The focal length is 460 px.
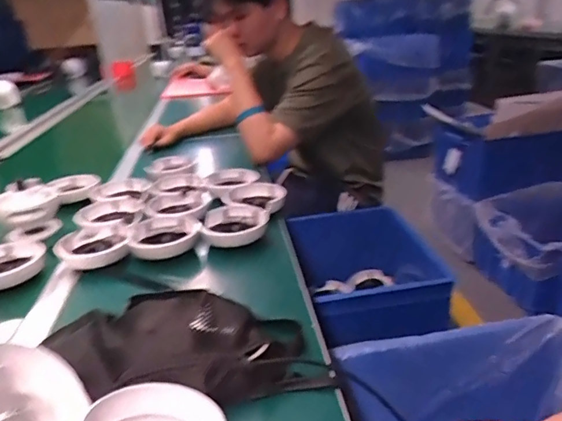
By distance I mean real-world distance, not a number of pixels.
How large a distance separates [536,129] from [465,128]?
1.698ft

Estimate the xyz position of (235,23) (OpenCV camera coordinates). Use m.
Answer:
(-0.128, -0.520, 1.288)

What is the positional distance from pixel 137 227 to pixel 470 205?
1934 millimetres

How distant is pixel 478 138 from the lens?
2.14 metres

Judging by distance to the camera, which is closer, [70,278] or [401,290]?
[70,278]

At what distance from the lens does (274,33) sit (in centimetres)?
129.4

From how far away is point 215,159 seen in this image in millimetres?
1575

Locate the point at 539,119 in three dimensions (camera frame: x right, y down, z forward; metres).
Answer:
(1.330, -0.469, 2.380)

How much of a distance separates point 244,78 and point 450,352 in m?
0.81

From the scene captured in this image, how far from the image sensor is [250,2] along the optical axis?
120.8cm

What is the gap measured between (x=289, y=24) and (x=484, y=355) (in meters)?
0.95

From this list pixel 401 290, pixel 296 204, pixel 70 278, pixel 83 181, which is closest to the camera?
pixel 70 278

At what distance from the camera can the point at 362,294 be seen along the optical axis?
3.146 ft

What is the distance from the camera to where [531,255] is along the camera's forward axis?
1736 millimetres

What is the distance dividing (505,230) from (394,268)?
841 mm

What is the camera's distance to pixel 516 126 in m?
2.37

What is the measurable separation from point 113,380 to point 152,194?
21.75 inches

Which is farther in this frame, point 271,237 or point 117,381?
point 271,237

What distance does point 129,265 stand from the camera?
75.1 cm

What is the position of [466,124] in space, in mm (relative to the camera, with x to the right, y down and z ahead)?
(890, -414, 2213)

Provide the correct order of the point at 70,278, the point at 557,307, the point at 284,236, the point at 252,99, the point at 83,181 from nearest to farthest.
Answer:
the point at 70,278 < the point at 284,236 < the point at 83,181 < the point at 252,99 < the point at 557,307

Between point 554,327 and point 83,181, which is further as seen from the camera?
point 83,181

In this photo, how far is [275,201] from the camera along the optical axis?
881 millimetres
